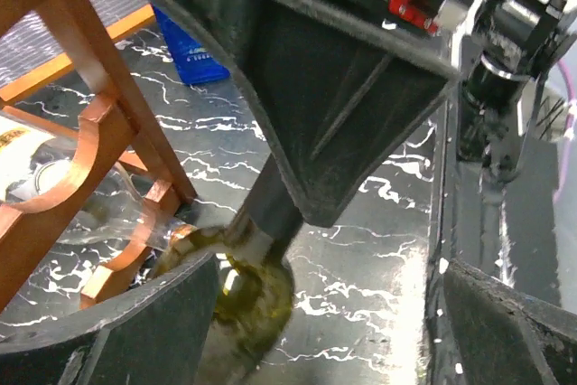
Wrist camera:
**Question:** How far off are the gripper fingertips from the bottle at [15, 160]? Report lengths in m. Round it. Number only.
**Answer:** 0.31

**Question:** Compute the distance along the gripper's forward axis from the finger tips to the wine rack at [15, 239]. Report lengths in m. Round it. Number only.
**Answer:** 0.05

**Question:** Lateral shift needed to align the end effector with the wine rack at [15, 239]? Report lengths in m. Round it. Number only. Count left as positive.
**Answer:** 0.18

